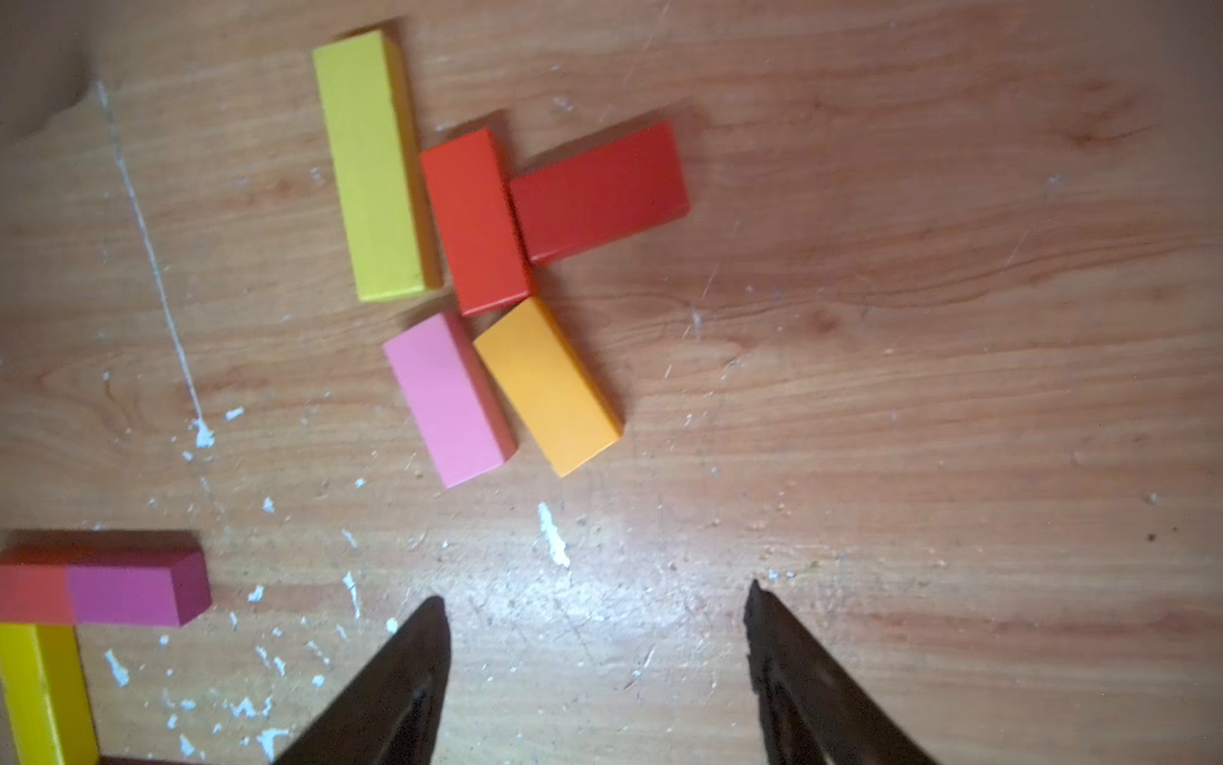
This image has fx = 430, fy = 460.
grip width for the orange block at (x=465, y=173): 3.1 centimeters.
approx. length of the yellow block at (x=541, y=375): 6.2 centimeters.
true length of the pink block at (x=430, y=354): 6.2 centimeters.
the pink block at (x=430, y=354) span across: 3.3 centimeters.
gripper opening for the yellow block at (x=541, y=375): 3.2 centimeters.
